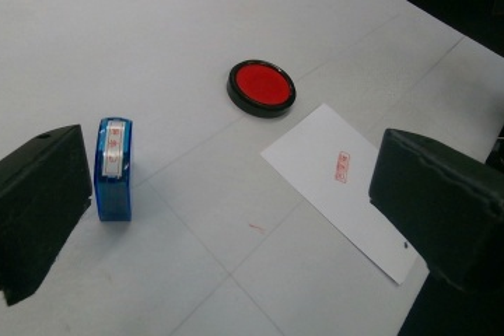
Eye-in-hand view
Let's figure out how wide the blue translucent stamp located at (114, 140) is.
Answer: About 19 millimetres
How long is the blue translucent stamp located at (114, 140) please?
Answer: About 68 millimetres
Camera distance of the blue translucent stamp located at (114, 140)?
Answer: About 179 millimetres
